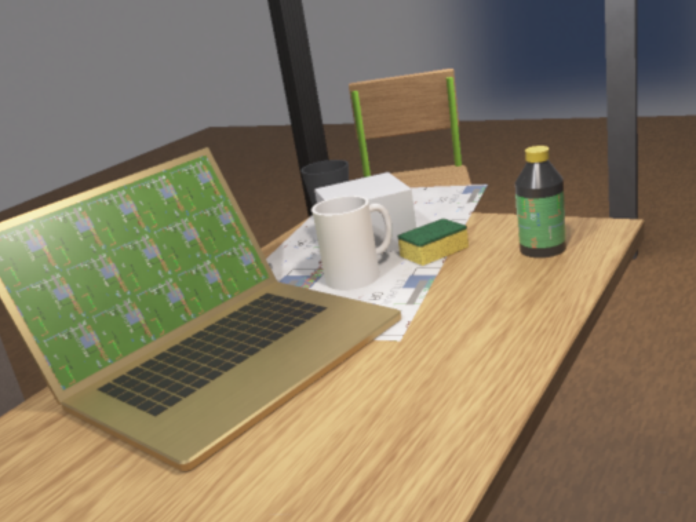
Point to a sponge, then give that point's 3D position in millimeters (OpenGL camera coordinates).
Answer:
[433,241], at (119, 27, -1050)

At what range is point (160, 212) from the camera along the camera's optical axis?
971 mm

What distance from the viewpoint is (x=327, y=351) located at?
84.3 centimetres

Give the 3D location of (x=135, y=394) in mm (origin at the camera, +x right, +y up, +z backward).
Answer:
(-229, -144, -821)

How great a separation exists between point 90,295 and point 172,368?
0.431 ft

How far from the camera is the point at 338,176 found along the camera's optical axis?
48.87 inches

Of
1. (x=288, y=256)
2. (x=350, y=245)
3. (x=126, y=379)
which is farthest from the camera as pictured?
(x=288, y=256)

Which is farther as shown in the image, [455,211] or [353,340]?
[455,211]

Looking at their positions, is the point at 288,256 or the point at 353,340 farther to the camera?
the point at 288,256

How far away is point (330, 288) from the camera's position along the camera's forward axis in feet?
3.388

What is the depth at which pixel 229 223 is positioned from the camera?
103.0 cm

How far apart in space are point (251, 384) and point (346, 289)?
255 millimetres

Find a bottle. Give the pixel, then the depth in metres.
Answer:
(540, 207), 0.988 metres

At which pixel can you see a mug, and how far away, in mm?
(349, 241), 992 mm

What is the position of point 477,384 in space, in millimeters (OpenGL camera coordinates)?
(130, -124, -756)

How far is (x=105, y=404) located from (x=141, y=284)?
169mm

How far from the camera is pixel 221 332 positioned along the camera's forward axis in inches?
36.59

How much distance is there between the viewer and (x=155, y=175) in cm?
98.0

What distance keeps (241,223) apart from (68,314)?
27.1 cm

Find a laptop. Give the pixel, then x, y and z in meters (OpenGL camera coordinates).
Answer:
[166, 310], at (-0.224, -0.061, -0.940)

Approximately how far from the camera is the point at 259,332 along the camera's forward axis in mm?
913
